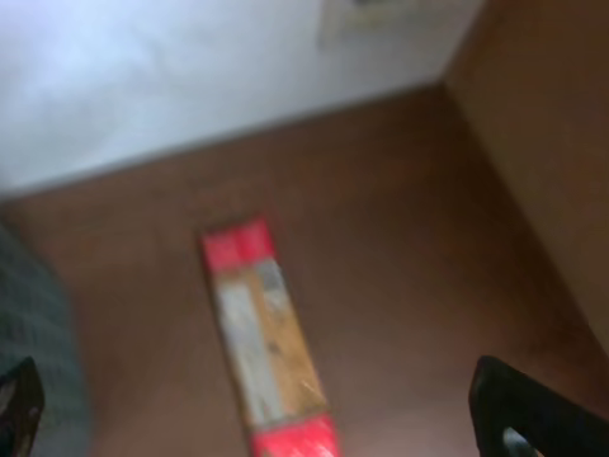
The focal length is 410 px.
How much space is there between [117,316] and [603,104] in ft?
1.93

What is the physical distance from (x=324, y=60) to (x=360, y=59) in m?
0.06

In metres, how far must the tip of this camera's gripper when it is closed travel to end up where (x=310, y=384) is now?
0.39

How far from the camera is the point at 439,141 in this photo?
635mm

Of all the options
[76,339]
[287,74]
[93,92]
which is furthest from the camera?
[287,74]

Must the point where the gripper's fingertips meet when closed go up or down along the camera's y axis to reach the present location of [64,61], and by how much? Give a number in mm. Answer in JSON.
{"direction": "up", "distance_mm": 199}

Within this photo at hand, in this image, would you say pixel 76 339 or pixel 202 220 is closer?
pixel 76 339

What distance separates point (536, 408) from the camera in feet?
0.25

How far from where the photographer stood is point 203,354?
480 mm

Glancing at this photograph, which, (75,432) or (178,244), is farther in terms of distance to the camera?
(178,244)

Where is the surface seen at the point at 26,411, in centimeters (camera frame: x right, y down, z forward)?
(-5.9, 3.9, 8.2)

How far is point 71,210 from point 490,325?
56.3 centimetres

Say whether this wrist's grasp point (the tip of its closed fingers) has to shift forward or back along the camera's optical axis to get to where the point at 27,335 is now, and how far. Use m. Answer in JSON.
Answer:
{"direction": "forward", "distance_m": 0.215}

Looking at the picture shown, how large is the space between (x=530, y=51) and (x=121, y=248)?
0.56 meters

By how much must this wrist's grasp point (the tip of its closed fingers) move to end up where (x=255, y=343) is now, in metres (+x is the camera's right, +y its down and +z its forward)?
(-0.046, 0.096, 0.372)

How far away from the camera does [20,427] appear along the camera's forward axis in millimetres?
80

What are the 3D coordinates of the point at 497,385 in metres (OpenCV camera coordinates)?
(0.039, 0.032, 0.089)

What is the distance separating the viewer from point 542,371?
523 mm

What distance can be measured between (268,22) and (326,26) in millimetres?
73

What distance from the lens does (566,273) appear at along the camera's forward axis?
567 mm

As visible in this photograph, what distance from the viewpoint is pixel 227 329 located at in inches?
18.56

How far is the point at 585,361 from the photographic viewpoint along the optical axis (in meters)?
0.54

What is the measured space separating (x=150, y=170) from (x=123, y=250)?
0.12 metres

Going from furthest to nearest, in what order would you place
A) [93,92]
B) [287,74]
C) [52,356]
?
[287,74]
[93,92]
[52,356]

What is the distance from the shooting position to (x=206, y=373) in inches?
18.60

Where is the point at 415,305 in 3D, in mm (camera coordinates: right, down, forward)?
(138, 97, 536)
